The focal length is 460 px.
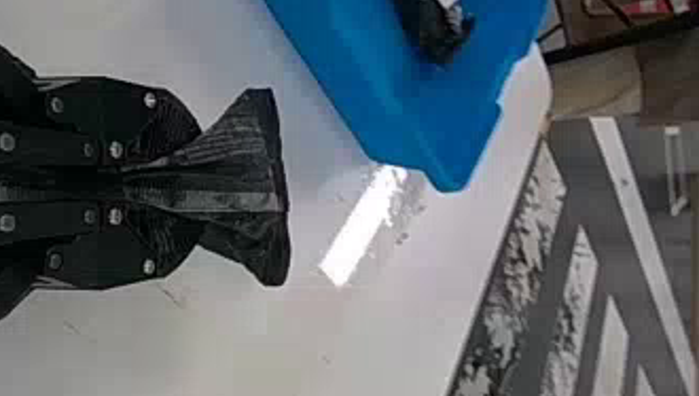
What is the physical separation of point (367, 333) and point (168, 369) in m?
0.157

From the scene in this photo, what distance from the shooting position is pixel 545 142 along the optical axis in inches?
105.84

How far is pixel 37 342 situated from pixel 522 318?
2.351m

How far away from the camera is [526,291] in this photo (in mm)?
2321

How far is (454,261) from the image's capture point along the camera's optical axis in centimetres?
45.3

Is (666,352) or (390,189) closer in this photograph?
(390,189)

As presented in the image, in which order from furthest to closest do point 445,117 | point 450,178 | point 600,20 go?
point 600,20 → point 445,117 → point 450,178

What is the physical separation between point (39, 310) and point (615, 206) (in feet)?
13.591

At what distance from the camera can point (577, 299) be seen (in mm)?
2853

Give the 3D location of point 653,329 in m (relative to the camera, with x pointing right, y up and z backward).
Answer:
(2.785, -1.204, -4.227)

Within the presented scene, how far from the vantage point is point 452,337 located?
442 mm

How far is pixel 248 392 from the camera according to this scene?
27.4cm

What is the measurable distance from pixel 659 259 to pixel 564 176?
268.3 cm

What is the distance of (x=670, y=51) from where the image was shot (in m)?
1.088

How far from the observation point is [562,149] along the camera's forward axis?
2.887 metres

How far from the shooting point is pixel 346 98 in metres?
0.318

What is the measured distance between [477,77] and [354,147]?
14.2cm

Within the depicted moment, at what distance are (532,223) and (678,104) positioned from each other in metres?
1.377

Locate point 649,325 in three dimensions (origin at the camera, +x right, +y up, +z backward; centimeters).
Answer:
(267.5, -113.5, -411.7)

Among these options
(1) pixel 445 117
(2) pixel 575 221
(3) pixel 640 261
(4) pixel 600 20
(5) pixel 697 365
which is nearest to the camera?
(1) pixel 445 117

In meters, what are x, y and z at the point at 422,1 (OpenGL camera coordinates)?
(0.062, 0.166, -0.380)

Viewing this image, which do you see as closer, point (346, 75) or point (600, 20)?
point (346, 75)

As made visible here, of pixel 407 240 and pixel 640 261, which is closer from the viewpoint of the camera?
pixel 407 240
